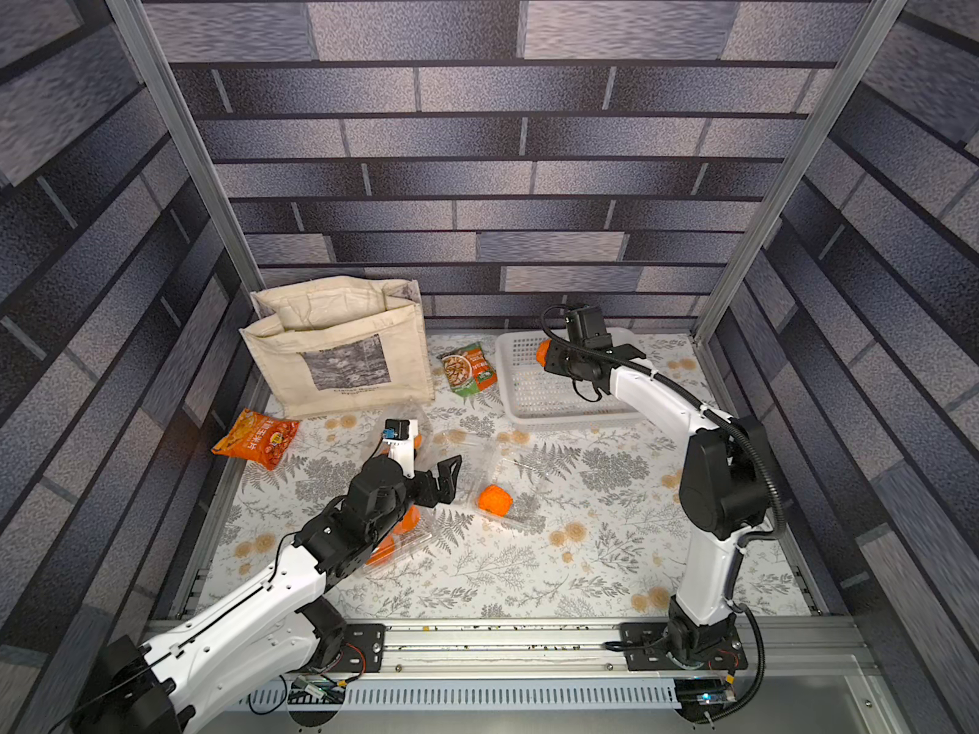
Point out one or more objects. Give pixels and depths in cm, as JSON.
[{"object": "green red snack packet", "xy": [468, 372], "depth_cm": 113.4}, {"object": "orange red snack bag", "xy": [266, 440], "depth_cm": 97.3}, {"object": "cream Monet canvas tote bag", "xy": [334, 344], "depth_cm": 87.6}]
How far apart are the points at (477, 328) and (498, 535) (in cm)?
60.3
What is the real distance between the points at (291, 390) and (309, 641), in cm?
53.8
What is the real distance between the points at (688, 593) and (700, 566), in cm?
7.5
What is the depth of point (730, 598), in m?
0.604
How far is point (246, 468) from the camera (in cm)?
97.6
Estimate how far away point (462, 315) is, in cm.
123.7
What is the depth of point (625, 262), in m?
1.114
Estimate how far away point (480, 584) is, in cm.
82.5
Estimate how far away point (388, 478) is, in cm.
59.3
